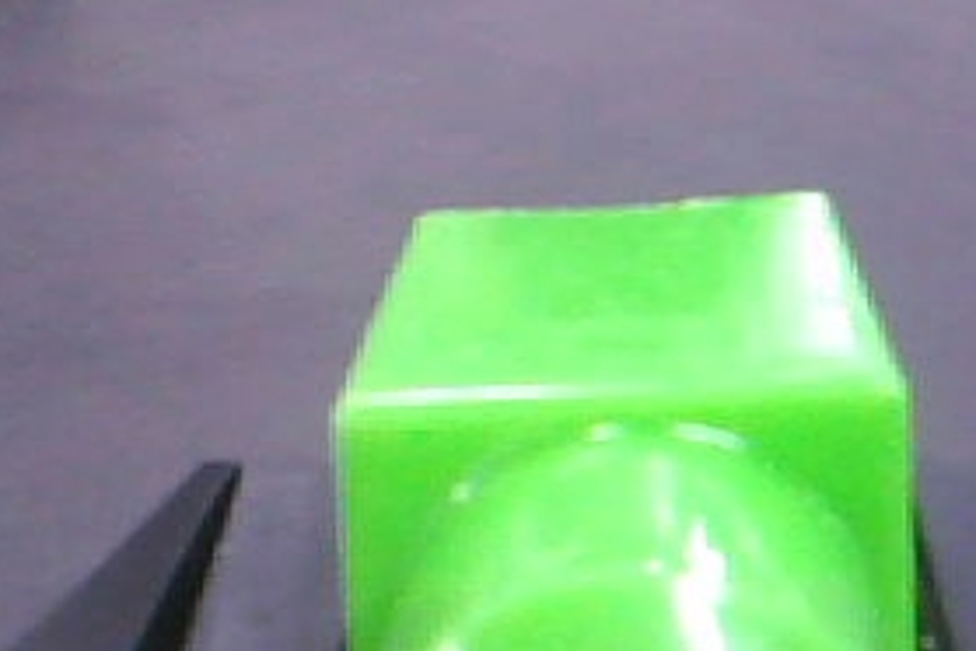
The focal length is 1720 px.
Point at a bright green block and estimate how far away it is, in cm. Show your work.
Pixel: (631, 484)
Edge pixels: (353, 615), (912, 590)
Apparent size = sqrt((912 - 353)^2 + (615 - 590)^2) = 560 px
Real size: about 3.2 cm
Distance from the camera = focal length * real size / apparent size = 1720 * 3.2 / 560 = 9.8 cm
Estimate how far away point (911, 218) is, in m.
0.80
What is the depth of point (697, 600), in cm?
8.9
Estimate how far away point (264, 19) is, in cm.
93.7
